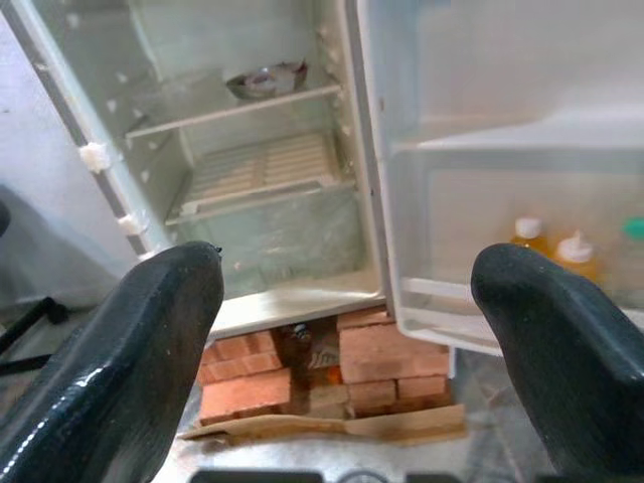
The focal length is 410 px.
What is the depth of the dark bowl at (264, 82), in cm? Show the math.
Physical span ≈ 13.6 cm
Endpoints: (230, 91), (306, 72)
Span in the image = √((306 − 230)² + (91 − 72)²) = 78 px
Distance from the camera = focal length × physical span ÷ span in the image = 410 × 13.6 ÷ 78 = 71.5 cm
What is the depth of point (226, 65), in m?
0.872
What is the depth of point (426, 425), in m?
0.810
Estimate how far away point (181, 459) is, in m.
0.868
